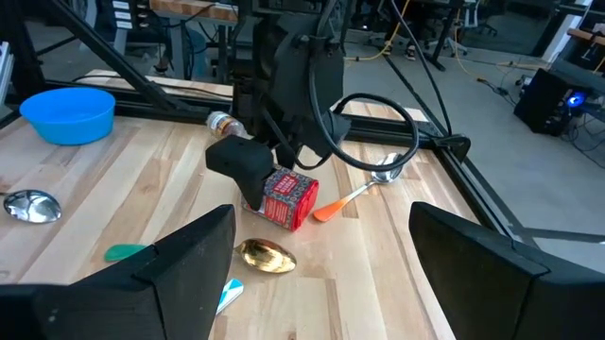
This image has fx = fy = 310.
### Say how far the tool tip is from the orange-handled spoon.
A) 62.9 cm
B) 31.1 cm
B)

